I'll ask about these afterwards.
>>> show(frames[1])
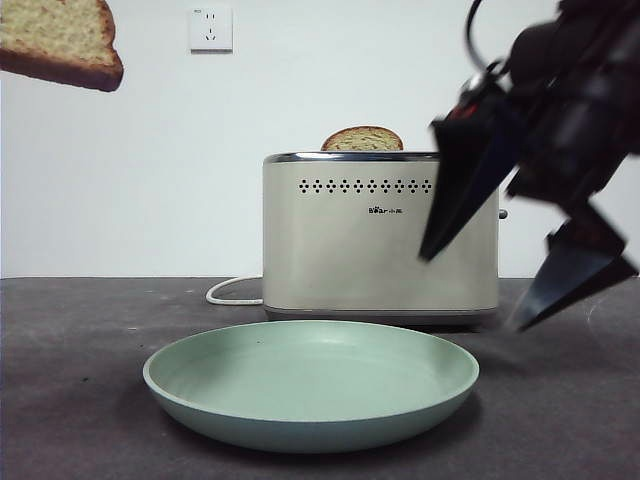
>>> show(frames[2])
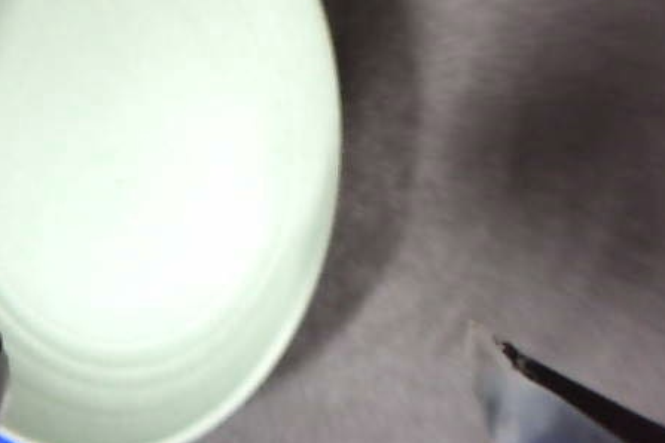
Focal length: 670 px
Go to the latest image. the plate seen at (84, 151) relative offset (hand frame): 2.2 in left, 0.5 in up, 4.2 in forward.
